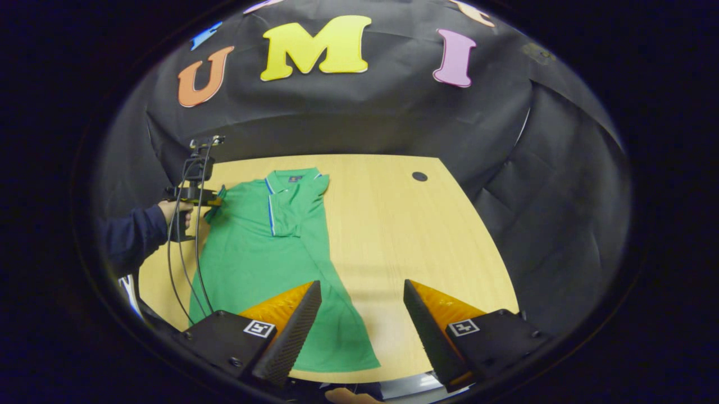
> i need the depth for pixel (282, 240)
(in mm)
359
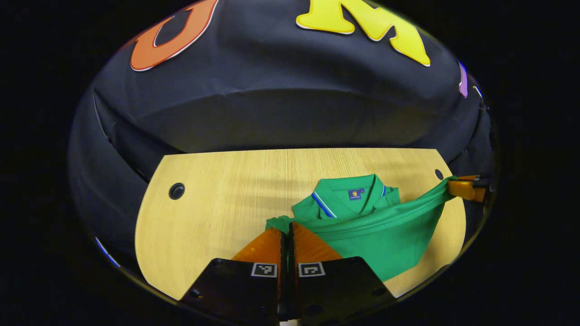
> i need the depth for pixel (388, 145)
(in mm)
389
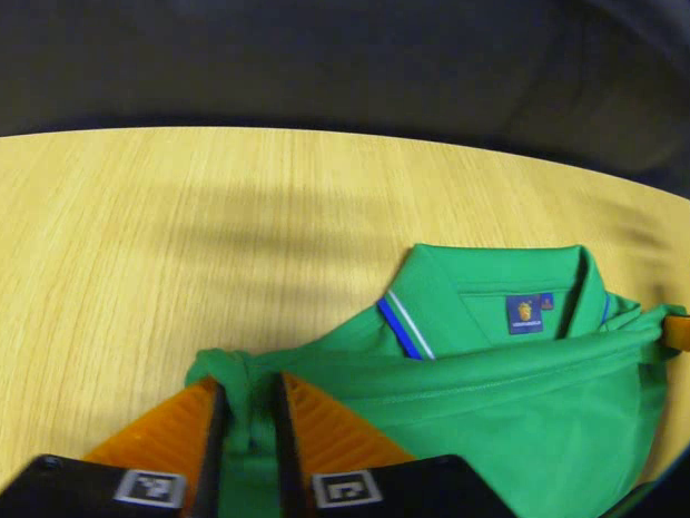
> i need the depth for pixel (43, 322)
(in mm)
141
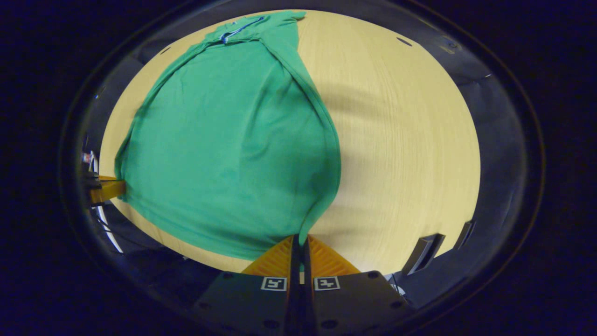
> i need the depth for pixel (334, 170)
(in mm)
127
